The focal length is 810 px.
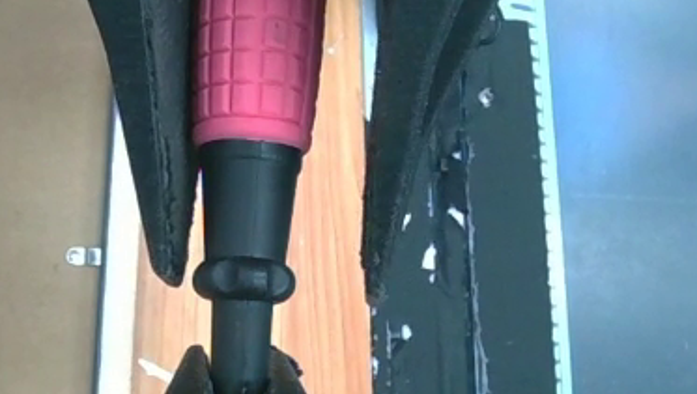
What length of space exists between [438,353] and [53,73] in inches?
9.74

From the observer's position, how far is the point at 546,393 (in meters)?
0.469

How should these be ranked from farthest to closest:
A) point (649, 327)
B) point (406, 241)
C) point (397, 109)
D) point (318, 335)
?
point (649, 327) → point (406, 241) → point (318, 335) → point (397, 109)

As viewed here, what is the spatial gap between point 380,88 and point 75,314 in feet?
0.915

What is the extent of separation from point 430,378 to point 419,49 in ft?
1.150

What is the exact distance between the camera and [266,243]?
122 mm

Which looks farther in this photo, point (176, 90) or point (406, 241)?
point (406, 241)

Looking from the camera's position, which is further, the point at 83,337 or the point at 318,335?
the point at 318,335

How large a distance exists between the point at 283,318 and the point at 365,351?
0.162ft

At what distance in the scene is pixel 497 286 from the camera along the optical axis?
470 mm

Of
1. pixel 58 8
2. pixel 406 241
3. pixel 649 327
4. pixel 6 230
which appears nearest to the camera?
pixel 6 230

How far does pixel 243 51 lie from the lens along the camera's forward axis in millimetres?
123

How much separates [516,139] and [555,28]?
0.276ft

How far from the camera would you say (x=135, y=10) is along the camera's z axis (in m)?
0.109

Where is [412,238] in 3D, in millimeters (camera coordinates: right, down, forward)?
(34, 23, 454)

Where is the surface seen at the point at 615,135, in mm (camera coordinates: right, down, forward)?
(166, -38, 538)

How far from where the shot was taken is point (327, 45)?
457 millimetres

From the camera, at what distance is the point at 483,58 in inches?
19.68

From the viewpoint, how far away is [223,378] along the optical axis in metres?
0.120

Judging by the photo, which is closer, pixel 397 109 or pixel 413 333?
pixel 397 109

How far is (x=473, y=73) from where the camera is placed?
1.623 feet

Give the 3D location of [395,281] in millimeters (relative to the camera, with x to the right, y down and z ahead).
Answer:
(24, 46, 443)

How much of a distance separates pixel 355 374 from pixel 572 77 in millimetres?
241
